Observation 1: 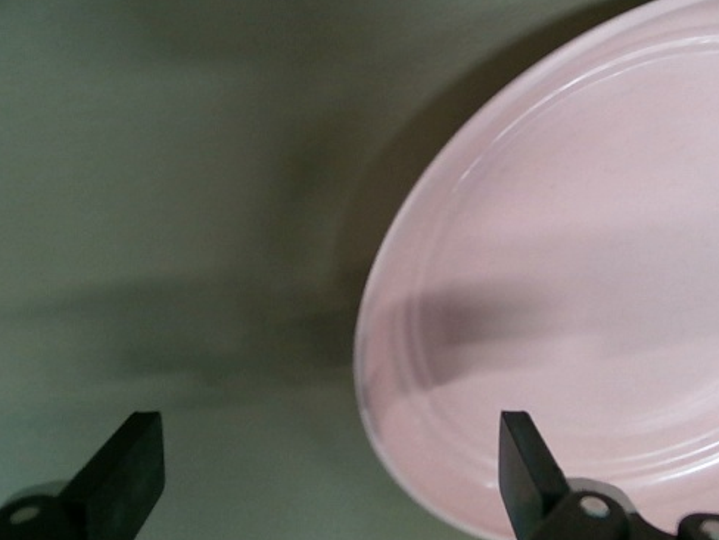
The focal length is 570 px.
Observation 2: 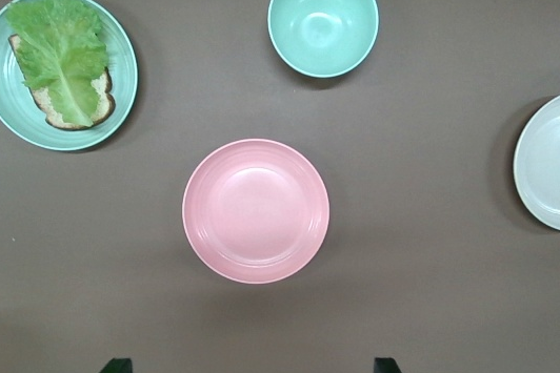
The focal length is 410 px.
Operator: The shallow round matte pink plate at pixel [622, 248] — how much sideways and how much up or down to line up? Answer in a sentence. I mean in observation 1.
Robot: You point straight at the shallow round matte pink plate at pixel [622, 248] after moving 8.7 cm right and 4.9 cm up.
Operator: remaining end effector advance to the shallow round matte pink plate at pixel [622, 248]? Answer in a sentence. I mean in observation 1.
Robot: Projected onto the approach axis, the distance from the fingertips to the shallow round matte pink plate at pixel [622, 248] comes to 1.1 cm.
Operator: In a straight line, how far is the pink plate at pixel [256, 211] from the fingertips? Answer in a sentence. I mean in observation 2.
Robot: The distance from the fingertips to the pink plate at pixel [256, 211] is 41.3 cm.
